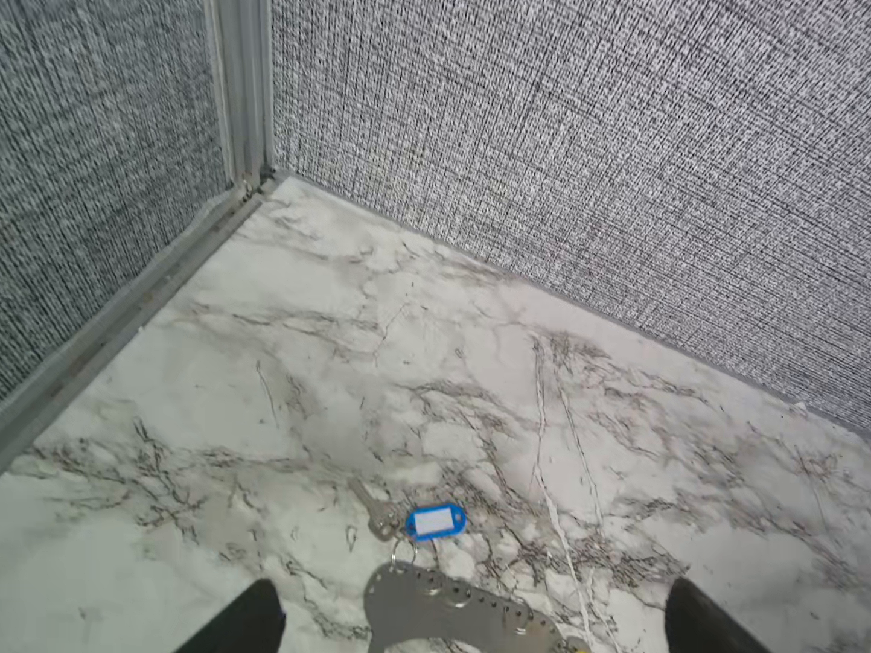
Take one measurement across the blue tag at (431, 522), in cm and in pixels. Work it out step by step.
Physical size ≈ 5.0 cm
Opposite edges: (405, 526), (467, 517)
Size in the image = sqrt((467 - 405)^2 + (526 - 517)^2) = 63 px
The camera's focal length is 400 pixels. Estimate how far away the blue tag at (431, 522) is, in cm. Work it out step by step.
Distance = focal length * physical size / size in the image = 400 * 5.0 / 63 = 31.7 cm
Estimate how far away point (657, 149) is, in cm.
43.2
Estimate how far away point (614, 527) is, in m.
0.37
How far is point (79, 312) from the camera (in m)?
0.35
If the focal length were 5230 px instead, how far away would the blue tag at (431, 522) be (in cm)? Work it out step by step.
Distance = focal length * physical size / size in the image = 5230 * 5.0 / 63 = 415.1 cm
